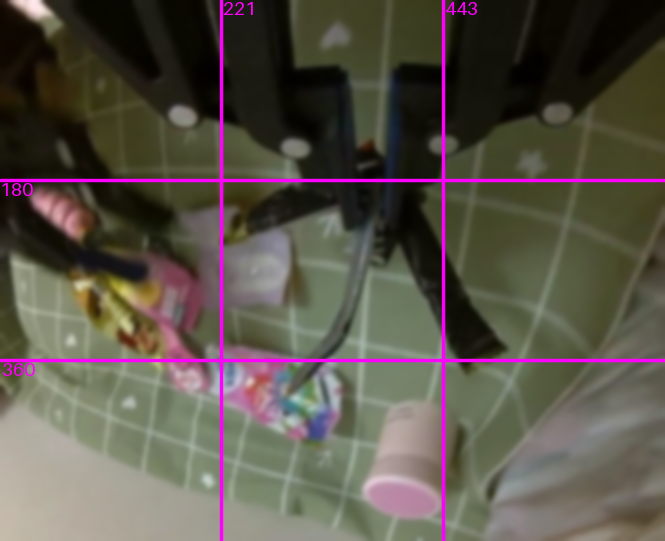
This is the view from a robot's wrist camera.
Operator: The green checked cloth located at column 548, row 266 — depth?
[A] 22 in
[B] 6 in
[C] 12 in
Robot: B
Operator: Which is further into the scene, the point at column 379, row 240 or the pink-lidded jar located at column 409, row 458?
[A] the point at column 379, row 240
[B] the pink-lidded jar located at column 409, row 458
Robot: B
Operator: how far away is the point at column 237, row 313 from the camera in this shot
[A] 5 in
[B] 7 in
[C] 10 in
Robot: C
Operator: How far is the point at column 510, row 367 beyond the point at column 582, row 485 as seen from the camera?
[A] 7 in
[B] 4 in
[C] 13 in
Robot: B
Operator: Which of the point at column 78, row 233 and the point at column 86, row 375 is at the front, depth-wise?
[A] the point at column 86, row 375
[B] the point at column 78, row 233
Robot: B
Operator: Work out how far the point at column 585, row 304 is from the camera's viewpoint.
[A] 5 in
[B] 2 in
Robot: A
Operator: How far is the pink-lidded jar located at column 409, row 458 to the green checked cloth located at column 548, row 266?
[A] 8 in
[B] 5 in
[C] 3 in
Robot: B
